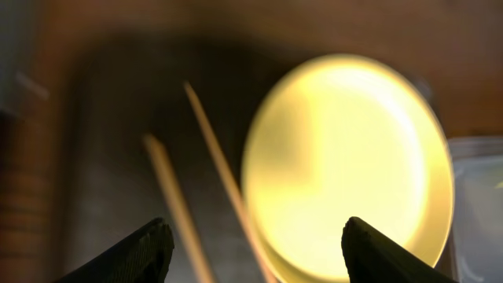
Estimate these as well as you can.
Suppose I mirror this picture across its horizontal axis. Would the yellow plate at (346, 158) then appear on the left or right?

right

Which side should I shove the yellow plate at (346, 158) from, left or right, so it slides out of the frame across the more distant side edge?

right

